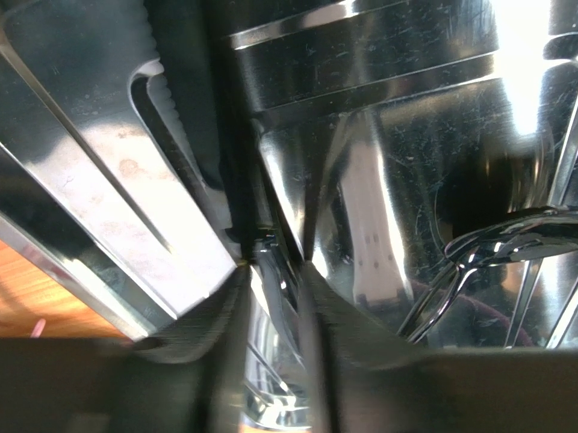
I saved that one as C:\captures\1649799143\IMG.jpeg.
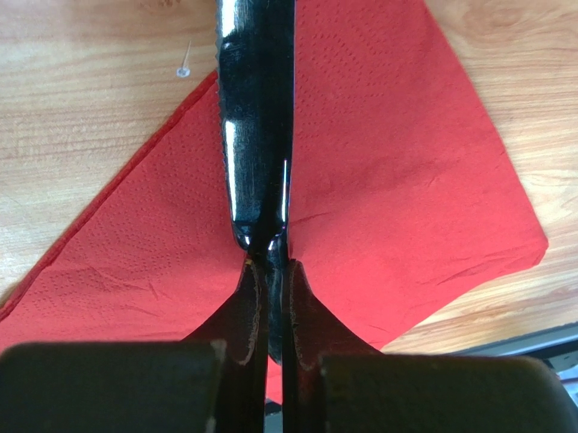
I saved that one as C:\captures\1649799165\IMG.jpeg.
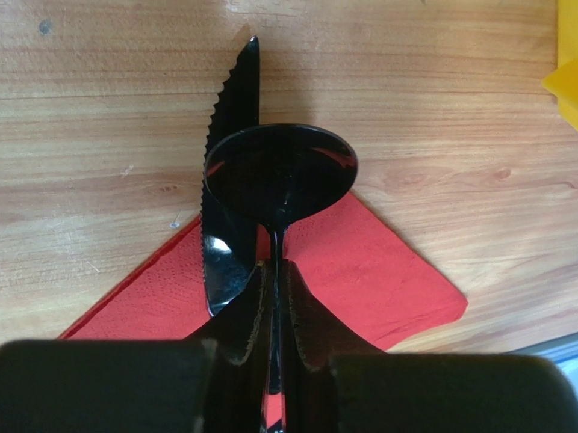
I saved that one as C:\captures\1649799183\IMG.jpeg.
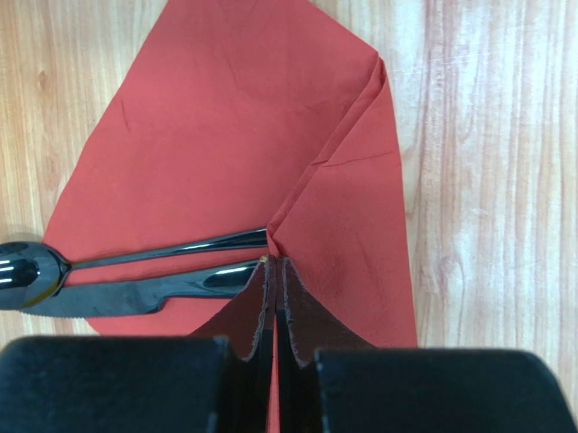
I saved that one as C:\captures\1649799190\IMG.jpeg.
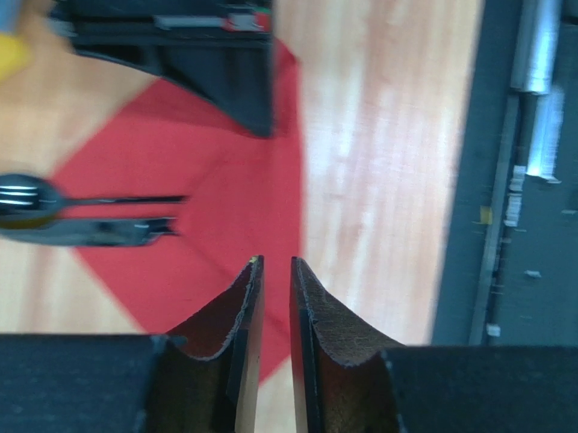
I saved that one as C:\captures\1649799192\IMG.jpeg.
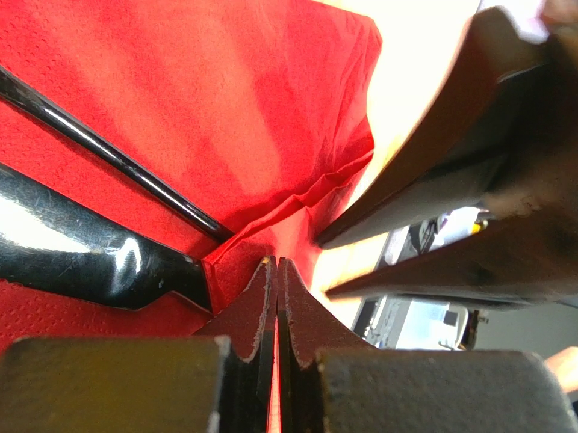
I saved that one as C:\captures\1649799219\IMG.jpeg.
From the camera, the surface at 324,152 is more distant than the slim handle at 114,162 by 87 mm.
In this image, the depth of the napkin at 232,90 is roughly 121 mm.
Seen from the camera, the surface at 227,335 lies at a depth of 78 mm.
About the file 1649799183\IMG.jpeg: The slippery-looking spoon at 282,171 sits 106 mm from the camera.
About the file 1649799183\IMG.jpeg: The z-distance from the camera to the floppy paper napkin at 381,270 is 183 mm.
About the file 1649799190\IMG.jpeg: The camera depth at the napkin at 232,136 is 175 mm.
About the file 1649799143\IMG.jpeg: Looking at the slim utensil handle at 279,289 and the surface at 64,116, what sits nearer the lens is the surface at 64,116.
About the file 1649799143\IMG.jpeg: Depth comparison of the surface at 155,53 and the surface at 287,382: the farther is the surface at 287,382.
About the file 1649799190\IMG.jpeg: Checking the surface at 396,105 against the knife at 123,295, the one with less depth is the surface at 396,105.
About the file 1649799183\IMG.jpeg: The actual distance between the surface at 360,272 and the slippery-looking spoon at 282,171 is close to 88 mm.
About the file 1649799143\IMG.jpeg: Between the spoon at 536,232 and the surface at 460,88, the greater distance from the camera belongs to the spoon at 536,232.
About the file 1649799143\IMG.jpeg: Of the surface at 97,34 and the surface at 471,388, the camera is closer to the surface at 471,388.
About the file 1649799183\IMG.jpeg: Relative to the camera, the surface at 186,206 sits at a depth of 121 mm.
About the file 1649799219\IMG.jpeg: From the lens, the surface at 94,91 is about 84 mm away.
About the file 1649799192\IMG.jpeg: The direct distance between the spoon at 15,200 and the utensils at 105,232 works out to 58 mm.
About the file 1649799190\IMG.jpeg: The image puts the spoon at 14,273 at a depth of 205 mm.
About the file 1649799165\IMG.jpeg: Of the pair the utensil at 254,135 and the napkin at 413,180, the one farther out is the napkin.
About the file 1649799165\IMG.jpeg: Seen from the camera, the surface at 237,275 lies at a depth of 158 mm.
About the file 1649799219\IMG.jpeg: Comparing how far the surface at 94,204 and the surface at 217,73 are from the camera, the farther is the surface at 217,73.
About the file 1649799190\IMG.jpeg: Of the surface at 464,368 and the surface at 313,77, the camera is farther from the surface at 313,77.
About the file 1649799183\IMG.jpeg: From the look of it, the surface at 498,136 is 146 mm from the camera.
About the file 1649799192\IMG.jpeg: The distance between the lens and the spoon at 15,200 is 241 mm.
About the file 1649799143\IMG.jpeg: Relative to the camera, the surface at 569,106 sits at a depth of 99 mm.
